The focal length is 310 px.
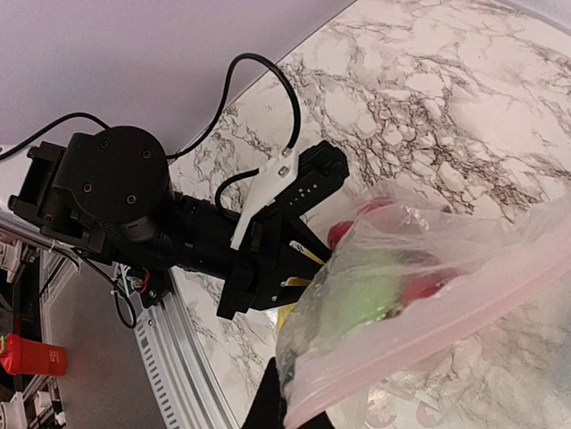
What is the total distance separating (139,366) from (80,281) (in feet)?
1.048

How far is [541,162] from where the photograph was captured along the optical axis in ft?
0.814

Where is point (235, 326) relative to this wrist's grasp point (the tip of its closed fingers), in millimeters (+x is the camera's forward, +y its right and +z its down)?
(270, -56, 91)

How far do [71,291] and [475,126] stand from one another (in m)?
0.857

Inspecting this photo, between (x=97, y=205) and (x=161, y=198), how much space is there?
3.5 cm

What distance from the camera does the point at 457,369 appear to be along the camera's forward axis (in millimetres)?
228

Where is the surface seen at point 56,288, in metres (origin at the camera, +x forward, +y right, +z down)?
(0.677, -0.613, 0.209)

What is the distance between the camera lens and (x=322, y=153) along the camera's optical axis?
18.8cm

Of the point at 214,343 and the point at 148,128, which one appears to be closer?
the point at 214,343

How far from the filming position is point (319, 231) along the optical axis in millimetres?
360

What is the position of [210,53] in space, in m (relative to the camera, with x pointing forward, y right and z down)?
(0.535, -0.134, -0.309)

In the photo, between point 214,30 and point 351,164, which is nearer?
point 351,164

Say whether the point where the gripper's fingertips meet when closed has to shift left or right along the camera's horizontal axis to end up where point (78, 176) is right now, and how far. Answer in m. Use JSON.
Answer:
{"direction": "left", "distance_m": 0.111}

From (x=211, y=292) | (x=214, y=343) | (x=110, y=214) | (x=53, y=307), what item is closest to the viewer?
(x=110, y=214)

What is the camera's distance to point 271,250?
0.714ft

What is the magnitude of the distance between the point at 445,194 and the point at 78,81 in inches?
23.54

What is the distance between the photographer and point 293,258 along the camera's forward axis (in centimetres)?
22.6

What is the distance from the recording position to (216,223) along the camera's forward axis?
0.225 meters

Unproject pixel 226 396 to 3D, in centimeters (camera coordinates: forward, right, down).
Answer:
(33.1, -6.5, 22.8)

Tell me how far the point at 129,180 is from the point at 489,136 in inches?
14.11

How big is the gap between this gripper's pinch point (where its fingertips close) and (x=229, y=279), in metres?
0.119

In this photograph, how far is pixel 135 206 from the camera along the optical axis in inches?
5.78

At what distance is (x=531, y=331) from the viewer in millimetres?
203

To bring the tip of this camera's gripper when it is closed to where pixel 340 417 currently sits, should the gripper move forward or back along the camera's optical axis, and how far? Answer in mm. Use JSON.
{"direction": "back", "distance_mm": 35}

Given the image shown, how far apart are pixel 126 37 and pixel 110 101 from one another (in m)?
0.127

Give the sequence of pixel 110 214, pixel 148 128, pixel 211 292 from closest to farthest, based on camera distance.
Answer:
pixel 110 214, pixel 211 292, pixel 148 128

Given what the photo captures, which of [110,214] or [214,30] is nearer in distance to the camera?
[110,214]
